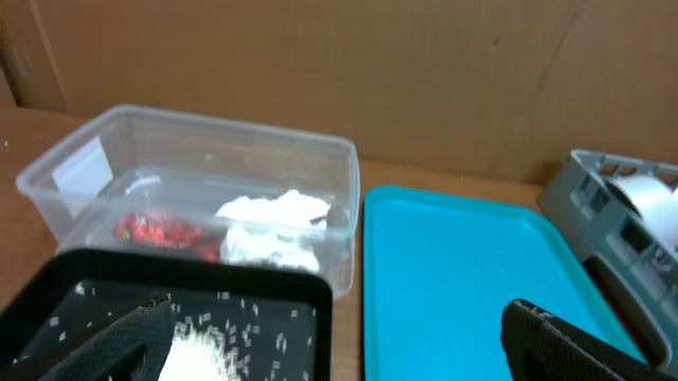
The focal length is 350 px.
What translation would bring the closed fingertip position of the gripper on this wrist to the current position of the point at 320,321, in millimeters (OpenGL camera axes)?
(-19, -100, -260)

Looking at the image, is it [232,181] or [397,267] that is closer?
[397,267]

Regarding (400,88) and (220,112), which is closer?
(400,88)

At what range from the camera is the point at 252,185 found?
0.51m

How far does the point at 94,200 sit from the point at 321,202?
0.27 meters

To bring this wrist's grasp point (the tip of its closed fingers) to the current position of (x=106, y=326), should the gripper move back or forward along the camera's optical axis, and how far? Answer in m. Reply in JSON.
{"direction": "back", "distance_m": 0.025}

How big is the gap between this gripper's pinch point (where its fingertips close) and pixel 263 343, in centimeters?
26.9

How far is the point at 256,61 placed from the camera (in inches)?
21.66

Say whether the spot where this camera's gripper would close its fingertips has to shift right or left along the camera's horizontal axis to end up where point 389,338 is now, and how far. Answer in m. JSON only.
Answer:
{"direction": "right", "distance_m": 0.052}

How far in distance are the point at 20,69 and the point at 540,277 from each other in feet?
2.90

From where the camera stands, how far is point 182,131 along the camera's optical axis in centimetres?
45.4

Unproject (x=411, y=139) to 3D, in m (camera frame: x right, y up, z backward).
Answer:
(0.129, 0.095, -0.622)

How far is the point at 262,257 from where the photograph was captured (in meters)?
0.36

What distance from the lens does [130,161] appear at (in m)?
0.47

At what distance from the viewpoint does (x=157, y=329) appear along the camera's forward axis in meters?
0.09

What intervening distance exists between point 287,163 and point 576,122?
504mm

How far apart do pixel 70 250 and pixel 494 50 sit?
0.60 m

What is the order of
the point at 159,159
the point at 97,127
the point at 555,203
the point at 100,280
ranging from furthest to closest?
the point at 555,203, the point at 159,159, the point at 97,127, the point at 100,280

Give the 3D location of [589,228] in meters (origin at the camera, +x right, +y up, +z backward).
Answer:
(0.366, -0.053, -0.499)

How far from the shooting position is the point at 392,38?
52.0cm

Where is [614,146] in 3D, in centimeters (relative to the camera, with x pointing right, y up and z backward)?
(50.0, 8.2, -61.9)

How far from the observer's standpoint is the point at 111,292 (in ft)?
1.13

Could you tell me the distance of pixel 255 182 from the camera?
1.681 feet

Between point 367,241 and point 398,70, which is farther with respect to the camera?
point 398,70

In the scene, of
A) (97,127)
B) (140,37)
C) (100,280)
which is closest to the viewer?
(100,280)

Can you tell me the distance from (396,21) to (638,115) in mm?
451

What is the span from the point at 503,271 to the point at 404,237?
140 millimetres
